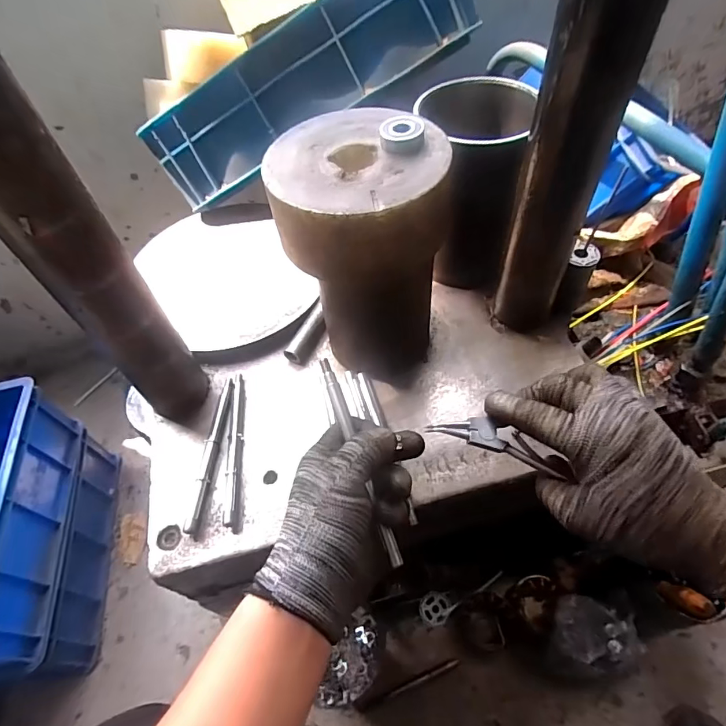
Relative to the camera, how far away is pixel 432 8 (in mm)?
522

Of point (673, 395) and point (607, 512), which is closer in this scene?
point (607, 512)

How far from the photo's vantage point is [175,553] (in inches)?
15.97

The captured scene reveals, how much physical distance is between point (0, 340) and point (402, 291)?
3.625ft

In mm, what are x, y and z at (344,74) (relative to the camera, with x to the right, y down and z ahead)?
(-22, -347, 551)

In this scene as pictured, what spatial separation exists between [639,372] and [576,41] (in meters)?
0.40

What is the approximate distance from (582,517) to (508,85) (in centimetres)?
43.3

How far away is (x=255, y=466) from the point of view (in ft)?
1.48

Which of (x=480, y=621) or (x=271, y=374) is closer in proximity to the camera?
(x=271, y=374)

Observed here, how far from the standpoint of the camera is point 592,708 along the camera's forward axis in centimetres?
65.5

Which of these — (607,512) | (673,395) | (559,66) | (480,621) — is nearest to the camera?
(607,512)

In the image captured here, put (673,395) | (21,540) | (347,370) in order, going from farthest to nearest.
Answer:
1. (21,540)
2. (673,395)
3. (347,370)

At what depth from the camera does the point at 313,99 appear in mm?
567

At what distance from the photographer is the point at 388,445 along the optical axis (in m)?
0.33

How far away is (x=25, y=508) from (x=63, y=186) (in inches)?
22.10

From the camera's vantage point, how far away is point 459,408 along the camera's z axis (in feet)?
1.52

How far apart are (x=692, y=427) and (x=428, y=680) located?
50.5cm

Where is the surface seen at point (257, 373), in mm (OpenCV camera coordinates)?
(-118, 12, 513)

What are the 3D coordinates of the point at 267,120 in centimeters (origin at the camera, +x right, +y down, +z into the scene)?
(-11.9, -30.5, 57.5)

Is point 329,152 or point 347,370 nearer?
point 329,152

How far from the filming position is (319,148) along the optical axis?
1.213ft

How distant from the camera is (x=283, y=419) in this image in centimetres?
49.1

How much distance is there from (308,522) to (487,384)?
0.26 m
